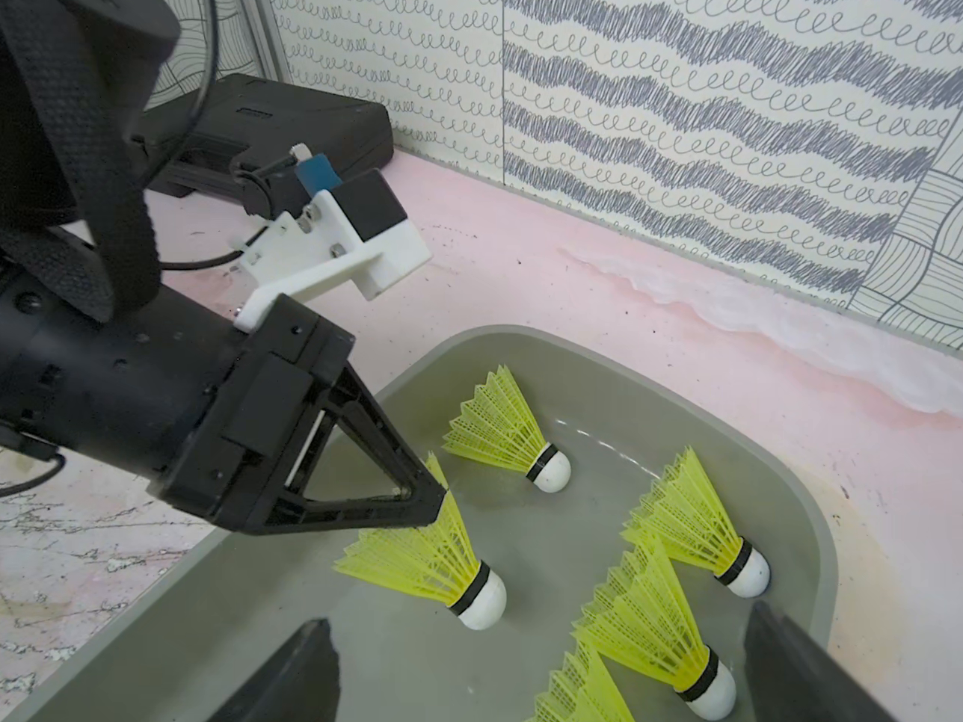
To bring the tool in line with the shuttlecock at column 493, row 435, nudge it left.
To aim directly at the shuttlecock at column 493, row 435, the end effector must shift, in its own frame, down.
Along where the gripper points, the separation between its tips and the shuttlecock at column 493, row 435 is 7.8 in.
